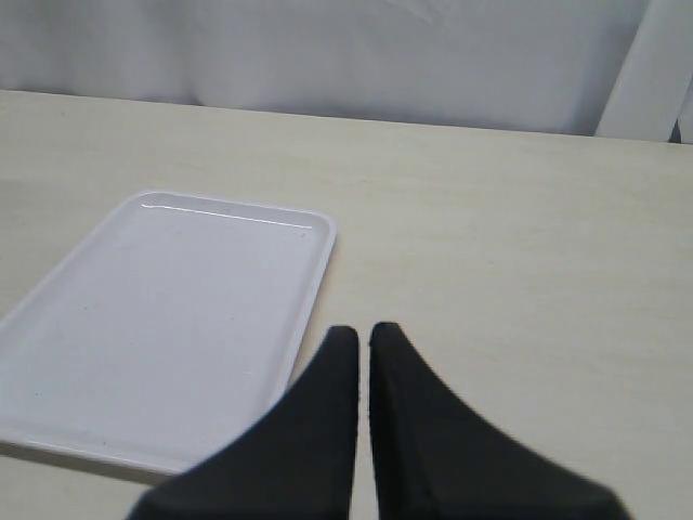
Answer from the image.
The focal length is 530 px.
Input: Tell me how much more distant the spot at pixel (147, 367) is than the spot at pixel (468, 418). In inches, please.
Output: The gap is 10.8 inches.
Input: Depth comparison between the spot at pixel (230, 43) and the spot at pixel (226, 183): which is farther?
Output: The spot at pixel (230, 43) is further away.
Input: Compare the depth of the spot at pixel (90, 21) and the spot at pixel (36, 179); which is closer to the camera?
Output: It's the spot at pixel (36, 179).
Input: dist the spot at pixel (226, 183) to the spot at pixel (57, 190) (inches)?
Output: roughly 6.2 inches
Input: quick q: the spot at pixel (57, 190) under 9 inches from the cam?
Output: No
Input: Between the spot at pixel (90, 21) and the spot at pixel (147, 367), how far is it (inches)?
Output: I'd say 19.3 inches.
